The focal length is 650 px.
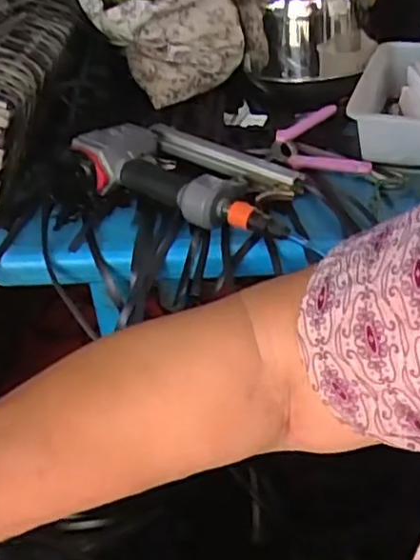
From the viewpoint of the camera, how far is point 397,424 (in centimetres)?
29.1

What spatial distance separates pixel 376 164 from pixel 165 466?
1.775 feet

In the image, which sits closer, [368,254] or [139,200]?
[368,254]

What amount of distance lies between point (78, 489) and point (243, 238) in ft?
1.335

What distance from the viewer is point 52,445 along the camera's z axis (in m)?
0.276

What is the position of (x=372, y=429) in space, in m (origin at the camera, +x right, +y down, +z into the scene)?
(0.073, 0.067, 0.296)

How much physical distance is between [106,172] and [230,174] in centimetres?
14.5

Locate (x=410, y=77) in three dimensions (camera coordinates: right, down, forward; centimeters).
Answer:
(27.6, -27.9, 87.7)

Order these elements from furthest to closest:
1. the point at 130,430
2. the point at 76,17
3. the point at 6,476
the point at 76,17, the point at 130,430, the point at 6,476

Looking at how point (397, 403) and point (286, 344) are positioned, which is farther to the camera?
point (286, 344)

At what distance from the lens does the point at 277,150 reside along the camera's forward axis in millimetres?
803

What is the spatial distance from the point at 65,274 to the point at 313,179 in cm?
30.1

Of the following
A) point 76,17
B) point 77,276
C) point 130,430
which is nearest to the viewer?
point 130,430

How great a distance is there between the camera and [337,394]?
297mm

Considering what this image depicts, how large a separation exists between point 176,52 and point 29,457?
2.401ft

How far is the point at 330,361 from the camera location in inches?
11.41

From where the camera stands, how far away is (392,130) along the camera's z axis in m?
0.712

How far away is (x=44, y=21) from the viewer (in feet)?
2.699

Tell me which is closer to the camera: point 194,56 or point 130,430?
point 130,430

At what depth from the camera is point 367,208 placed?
0.693m

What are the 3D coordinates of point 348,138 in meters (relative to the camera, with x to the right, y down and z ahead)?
(0.175, -0.179, 0.810)

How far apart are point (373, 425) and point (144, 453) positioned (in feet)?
0.344

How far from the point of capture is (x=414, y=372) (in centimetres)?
26.7
